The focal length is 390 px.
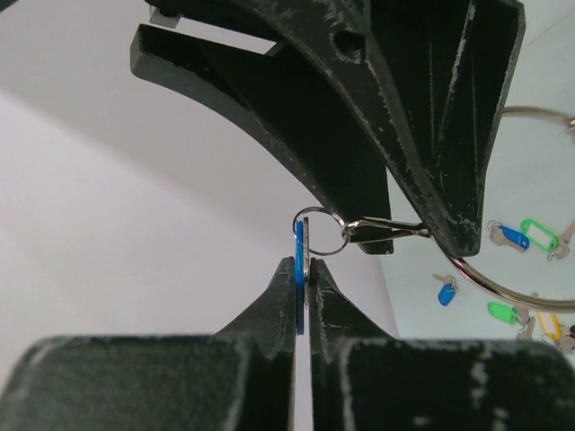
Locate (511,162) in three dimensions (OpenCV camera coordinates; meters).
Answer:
(0.270, -0.063, 0.448)

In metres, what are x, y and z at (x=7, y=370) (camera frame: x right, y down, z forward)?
(-0.417, 0.231, 0.597)

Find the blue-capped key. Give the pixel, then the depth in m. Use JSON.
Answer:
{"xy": [298, 270], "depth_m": 0.122}

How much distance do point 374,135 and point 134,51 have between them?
0.278 feet

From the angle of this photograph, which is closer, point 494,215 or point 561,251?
point 561,251

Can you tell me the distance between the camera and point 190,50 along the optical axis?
13.0 centimetres

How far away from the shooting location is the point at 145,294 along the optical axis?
0.67m

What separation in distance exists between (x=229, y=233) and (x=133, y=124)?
0.855ft

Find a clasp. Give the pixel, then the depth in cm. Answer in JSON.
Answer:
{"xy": [384, 230], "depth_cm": 16.1}

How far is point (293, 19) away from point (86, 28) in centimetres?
78.4

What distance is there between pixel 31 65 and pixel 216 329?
0.56 m

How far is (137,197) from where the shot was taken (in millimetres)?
691

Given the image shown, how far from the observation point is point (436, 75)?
114 millimetres

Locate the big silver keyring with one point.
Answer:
[554,301]

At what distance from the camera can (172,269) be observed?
684 mm

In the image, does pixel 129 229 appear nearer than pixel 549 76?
No

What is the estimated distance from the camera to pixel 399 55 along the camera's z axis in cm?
10.8

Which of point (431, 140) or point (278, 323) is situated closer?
point (278, 323)

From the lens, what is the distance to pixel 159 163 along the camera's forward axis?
27.98 inches

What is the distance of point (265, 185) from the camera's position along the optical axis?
75.6 centimetres
